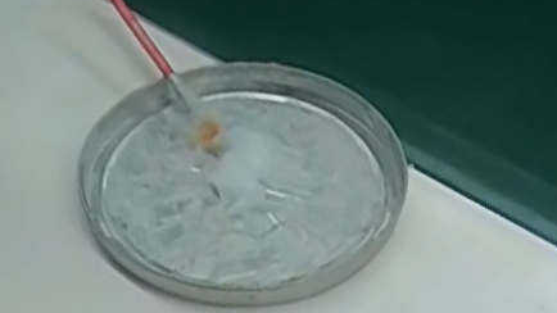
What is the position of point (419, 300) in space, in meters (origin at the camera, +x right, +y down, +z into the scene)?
(0.051, 0.053, 0.332)

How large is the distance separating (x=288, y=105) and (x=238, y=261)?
0.10 meters

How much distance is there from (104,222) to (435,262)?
0.419 feet

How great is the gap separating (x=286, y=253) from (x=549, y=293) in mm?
98

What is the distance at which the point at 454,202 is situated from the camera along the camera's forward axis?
365 millimetres

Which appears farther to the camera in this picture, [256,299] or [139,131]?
[139,131]

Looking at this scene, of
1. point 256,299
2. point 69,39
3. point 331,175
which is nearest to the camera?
point 256,299

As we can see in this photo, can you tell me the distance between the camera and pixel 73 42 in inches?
17.60

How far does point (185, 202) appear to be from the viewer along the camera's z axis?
1.203ft

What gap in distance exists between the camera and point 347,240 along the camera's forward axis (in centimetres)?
35.3

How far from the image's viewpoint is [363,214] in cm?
36.4

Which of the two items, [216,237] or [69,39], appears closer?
[216,237]

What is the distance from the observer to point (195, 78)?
414 mm

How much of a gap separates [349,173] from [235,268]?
0.07m

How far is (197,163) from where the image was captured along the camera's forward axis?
0.38 metres

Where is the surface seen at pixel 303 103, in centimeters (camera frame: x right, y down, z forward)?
(1.1, -2.4, 41.4)

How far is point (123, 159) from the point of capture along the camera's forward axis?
383 mm

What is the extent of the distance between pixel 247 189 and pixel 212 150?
2.7 centimetres

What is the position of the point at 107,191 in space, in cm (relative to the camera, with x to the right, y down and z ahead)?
(-6.9, 1.4, 36.4)

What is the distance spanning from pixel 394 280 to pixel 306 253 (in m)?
0.04

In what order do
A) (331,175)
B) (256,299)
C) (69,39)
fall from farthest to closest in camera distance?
(69,39), (331,175), (256,299)

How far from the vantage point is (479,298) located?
332 millimetres

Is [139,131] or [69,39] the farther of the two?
[69,39]
